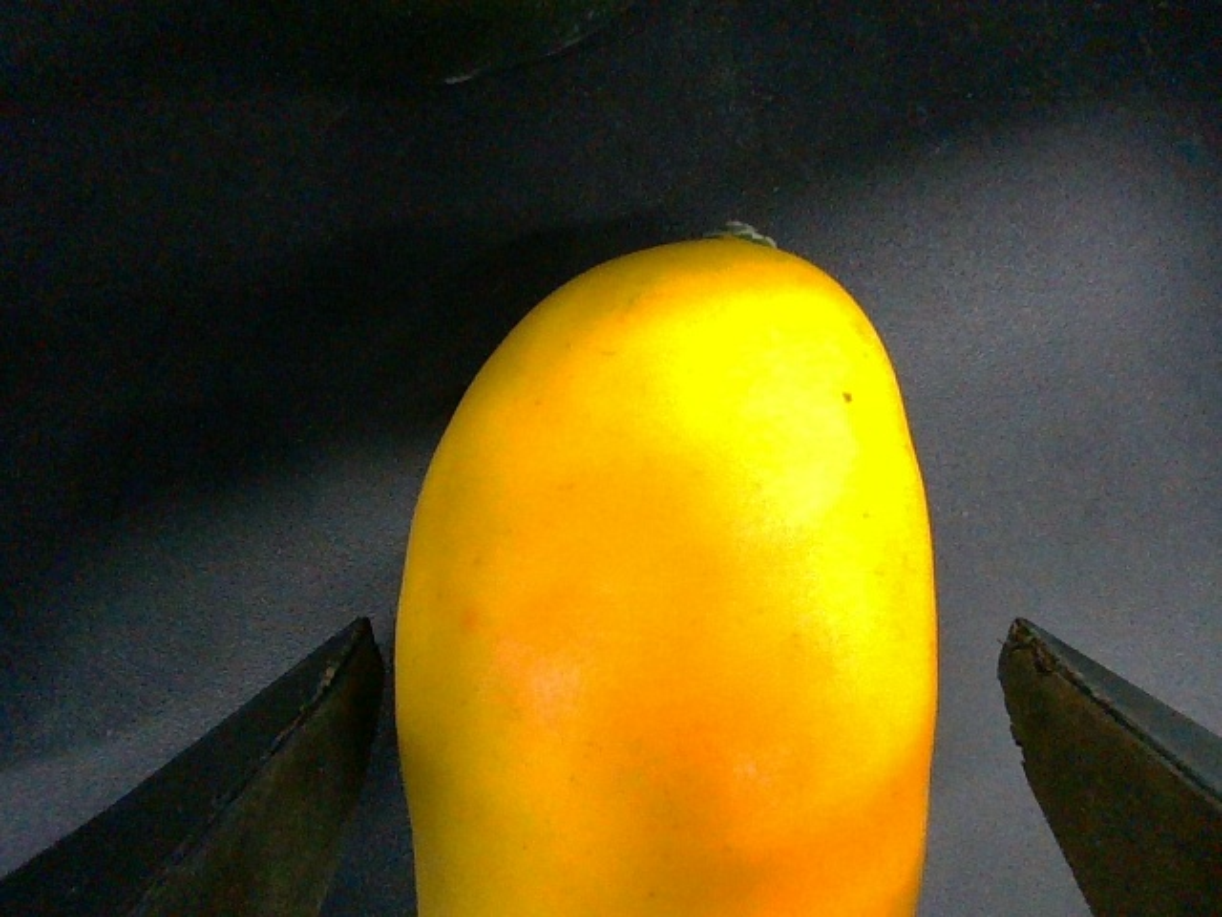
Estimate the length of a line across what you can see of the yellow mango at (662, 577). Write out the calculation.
True size ≈ 5.5 cm
Edge pixels: (405, 577), (932, 577)
Apparent size = 932 − 405 = 527 px
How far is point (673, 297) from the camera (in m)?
0.077
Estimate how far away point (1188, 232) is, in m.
0.140
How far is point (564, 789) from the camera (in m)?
0.068
